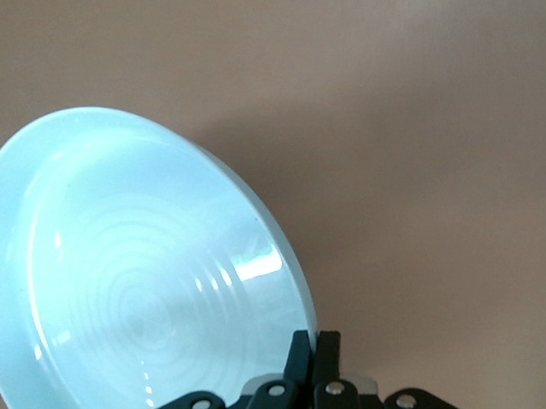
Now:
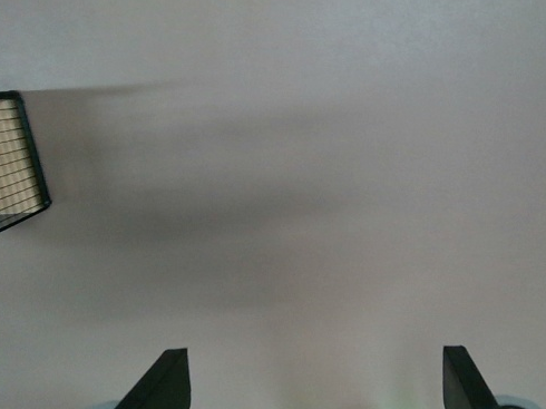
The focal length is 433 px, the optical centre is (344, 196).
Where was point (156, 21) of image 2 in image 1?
[106, 75]
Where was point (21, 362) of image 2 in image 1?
out of view
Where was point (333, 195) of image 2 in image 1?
[392, 226]
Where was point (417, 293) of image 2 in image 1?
[543, 324]
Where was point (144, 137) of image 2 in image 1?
hidden
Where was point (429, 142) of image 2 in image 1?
[504, 117]
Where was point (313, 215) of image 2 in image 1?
[373, 258]
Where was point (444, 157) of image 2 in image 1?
[532, 132]
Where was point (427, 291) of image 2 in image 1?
out of view
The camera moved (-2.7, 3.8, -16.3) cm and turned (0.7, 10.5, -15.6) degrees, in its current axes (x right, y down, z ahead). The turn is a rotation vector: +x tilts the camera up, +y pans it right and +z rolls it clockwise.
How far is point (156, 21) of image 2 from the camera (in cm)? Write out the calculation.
Match in image 1: (106, 75)
Lens distortion: small
Without the rotation = (106, 75) rotated by (-0.7, -10.5, 15.6) degrees = (41, -12)
Parallax in x = 41 - 156 = -115 px
Pixels from centre = 41 - 344 = -303 px
Depth = (focal length · move right - pixels from centre · move ahead) / parallax = (433 · (-2.7) - (-303) · (-16.3)) / (-115) = (-1169.1 - 4938.9) / (-115) = -6108 / (-115) = 53.1 cm
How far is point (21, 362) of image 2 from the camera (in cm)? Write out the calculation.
Match in image 1: out of view, so can't triangulate
Depth ≈ 67.6 cm
